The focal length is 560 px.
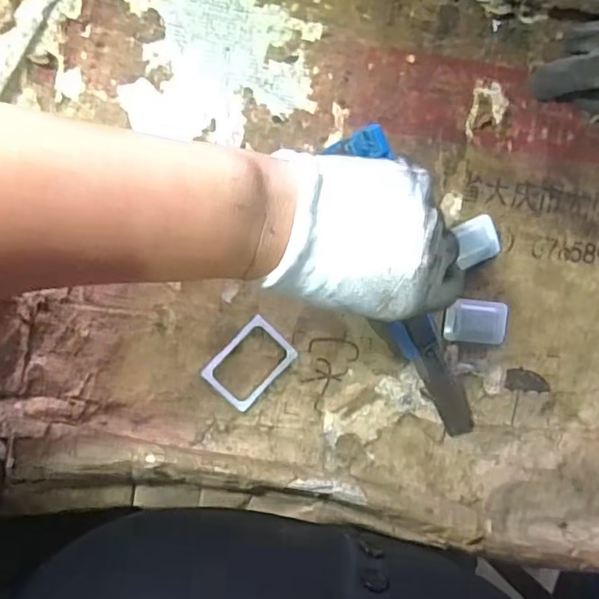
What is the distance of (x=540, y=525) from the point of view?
0.350m

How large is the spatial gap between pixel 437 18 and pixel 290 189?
0.180 meters

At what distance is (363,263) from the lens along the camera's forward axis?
24.5cm

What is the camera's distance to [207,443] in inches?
12.84

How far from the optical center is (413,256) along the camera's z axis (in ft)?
0.808

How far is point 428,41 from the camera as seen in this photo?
0.336 metres

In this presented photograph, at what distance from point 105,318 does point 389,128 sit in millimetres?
197

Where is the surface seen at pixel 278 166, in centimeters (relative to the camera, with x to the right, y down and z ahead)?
(-0.9, -5.6, 23.5)

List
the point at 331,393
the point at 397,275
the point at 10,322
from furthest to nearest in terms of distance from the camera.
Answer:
the point at 331,393
the point at 10,322
the point at 397,275

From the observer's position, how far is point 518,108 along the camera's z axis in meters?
0.343

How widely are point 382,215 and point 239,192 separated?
6.5 centimetres

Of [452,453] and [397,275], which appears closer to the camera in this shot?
[397,275]

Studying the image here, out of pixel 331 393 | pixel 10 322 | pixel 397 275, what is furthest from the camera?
pixel 331 393

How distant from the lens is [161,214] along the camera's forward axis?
0.203 m

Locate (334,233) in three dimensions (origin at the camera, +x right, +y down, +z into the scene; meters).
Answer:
(0.015, -0.028, 0.239)

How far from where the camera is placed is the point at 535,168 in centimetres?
34.4

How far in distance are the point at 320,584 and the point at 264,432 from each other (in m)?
0.105

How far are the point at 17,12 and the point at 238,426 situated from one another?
251mm

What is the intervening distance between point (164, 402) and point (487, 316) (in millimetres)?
201

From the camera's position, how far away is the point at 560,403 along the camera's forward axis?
1.185ft

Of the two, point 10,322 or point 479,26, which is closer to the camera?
point 10,322

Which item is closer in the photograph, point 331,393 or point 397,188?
point 397,188

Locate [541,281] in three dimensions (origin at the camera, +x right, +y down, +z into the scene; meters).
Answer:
(0.151, -0.011, 0.353)
